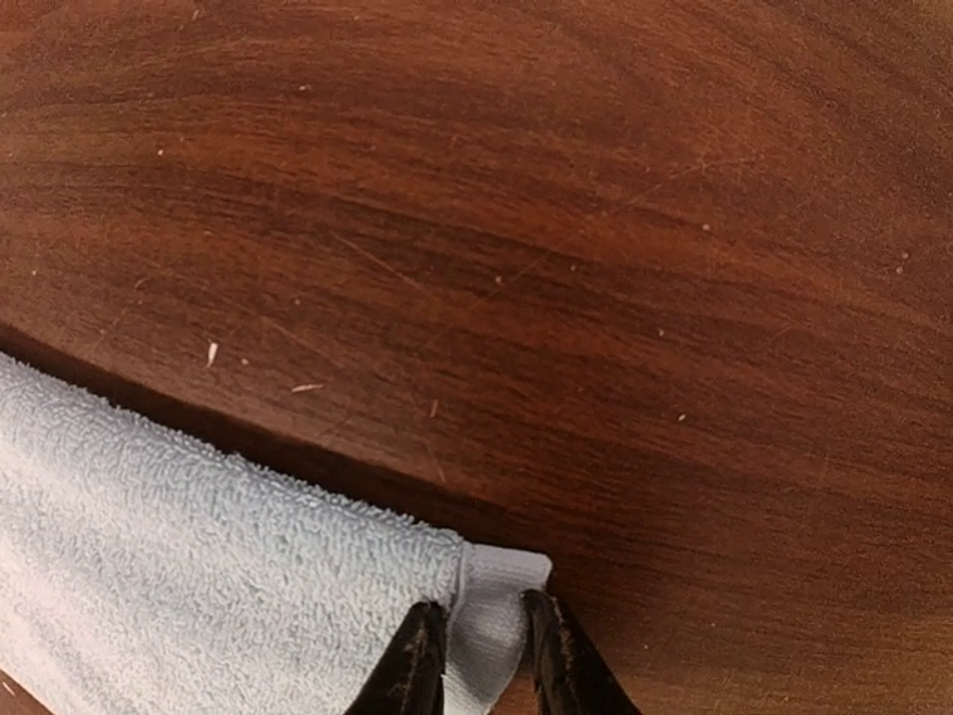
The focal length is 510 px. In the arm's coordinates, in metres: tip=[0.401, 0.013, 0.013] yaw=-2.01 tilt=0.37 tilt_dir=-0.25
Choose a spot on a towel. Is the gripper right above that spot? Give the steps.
Towel: at (180, 577)
Where the gripper would land: (491, 624)
Gap right in the image ≈ -0.077 m
Gap up in the image ≈ 0.000 m
Image right, in the arm's axes = (cos(yaw), sin(yaw)) = (cos(-2.01), sin(-2.01)) = (-0.425, -0.905)
Image up, in the arm's axes = (-sin(yaw), cos(yaw)) = (0.905, -0.425)
Move = gap right · image right + gap up · image up = -0.077 · (-0.425, -0.905) + 0.000 · (0.905, -0.425) = (0.033, 0.070) m
New position = tip + move = (0.401, 0.013) + (0.033, 0.070) = (0.434, 0.083) m
Length of the move = √(0.033² + 0.070²) = 0.077 m
Lined up (within 0.02 m)? 0.077 ≥ 0.02, so no
